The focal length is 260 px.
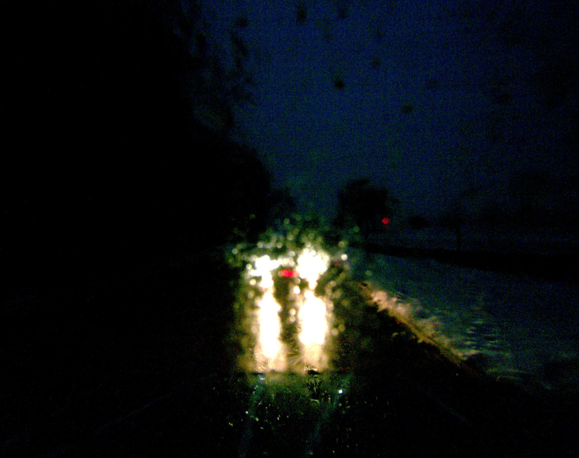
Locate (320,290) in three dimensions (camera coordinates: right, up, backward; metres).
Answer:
(0.89, -1.79, -7.85)

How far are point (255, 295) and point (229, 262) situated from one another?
298 inches

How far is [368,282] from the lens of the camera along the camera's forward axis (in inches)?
312

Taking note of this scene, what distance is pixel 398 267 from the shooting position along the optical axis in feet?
34.3

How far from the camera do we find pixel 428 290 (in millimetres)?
6653

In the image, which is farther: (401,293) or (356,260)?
(356,260)

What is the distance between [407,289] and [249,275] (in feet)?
20.0

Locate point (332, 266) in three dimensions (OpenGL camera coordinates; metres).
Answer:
(1.99, -1.78, -12.73)

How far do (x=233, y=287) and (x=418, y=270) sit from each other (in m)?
6.20

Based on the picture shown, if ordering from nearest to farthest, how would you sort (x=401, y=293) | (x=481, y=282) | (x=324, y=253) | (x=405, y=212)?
(x=401, y=293), (x=481, y=282), (x=324, y=253), (x=405, y=212)

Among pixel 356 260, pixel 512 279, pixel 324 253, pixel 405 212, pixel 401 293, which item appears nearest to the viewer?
pixel 401 293

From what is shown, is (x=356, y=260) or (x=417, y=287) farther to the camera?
(x=356, y=260)

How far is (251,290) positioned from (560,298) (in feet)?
22.3

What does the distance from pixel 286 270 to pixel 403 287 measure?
9.98 feet

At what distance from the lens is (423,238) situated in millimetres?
27619

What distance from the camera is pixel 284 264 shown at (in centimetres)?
784

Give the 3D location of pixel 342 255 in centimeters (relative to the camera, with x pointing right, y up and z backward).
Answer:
(308, -158, -1605)

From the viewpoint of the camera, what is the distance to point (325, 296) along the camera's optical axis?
23.2 ft

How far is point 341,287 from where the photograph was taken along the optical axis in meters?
8.10

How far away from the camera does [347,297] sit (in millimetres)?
7015

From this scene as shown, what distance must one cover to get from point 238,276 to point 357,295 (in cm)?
526

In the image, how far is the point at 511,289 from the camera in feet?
20.8

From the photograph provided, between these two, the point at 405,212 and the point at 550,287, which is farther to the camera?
the point at 405,212
